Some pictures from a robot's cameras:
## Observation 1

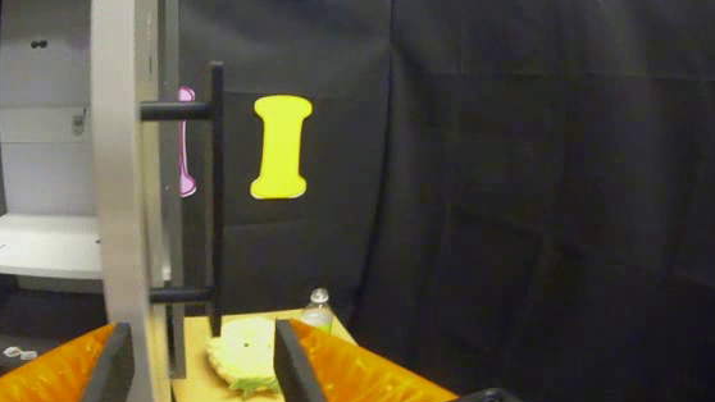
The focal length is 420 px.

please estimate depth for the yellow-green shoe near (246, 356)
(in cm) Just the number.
66.1
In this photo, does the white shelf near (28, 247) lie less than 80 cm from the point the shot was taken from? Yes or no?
yes
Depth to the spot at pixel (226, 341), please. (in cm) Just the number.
69.8
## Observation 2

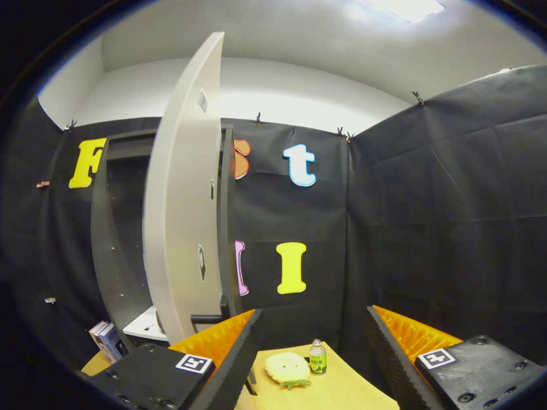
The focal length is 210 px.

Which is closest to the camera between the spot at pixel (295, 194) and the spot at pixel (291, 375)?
spot at pixel (291, 375)
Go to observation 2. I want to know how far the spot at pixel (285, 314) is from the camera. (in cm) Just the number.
89.3
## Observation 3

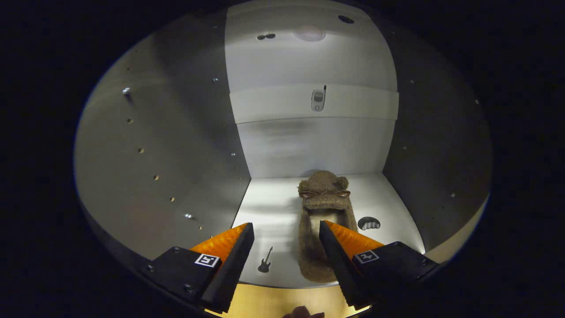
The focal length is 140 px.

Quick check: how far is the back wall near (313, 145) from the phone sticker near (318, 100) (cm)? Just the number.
11.1
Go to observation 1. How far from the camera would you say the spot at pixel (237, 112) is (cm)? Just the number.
89.5
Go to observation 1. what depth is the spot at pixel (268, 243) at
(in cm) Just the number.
103.1
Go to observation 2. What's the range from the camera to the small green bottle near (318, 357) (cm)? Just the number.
52.0
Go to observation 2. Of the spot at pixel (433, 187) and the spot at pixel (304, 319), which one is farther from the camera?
spot at pixel (304, 319)
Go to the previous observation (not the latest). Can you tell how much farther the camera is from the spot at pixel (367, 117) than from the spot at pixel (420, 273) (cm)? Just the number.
79.7
